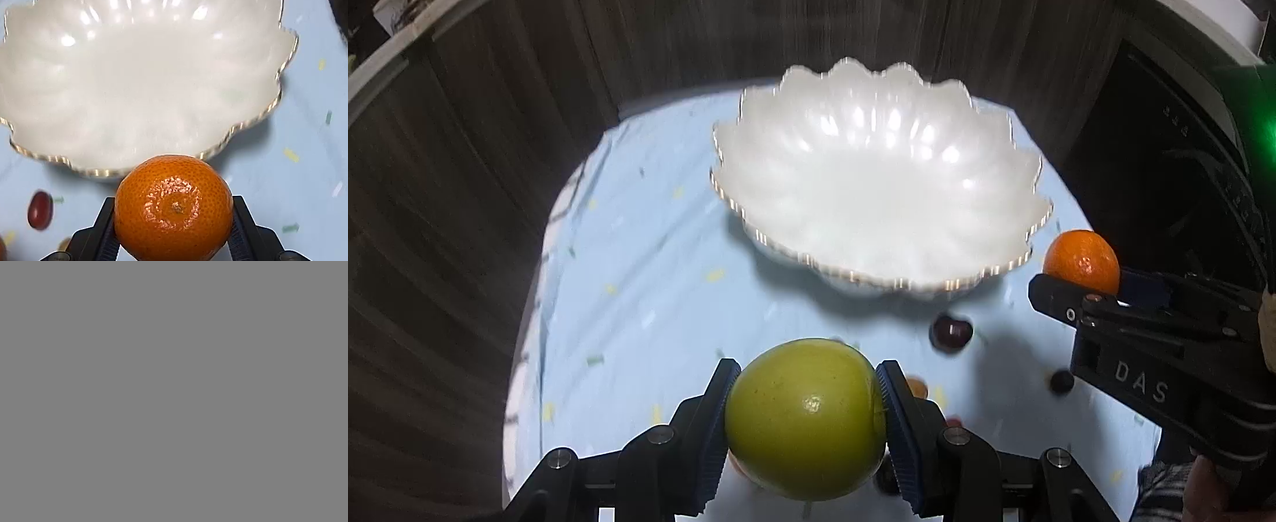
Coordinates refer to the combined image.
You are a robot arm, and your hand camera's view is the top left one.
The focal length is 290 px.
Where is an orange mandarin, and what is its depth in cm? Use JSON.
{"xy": [174, 213], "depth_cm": 9.2}
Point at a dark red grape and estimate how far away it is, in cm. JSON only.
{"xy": [40, 209], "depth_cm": 21.3}
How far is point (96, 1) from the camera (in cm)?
31.6
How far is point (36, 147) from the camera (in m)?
0.190
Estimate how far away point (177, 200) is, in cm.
9.3
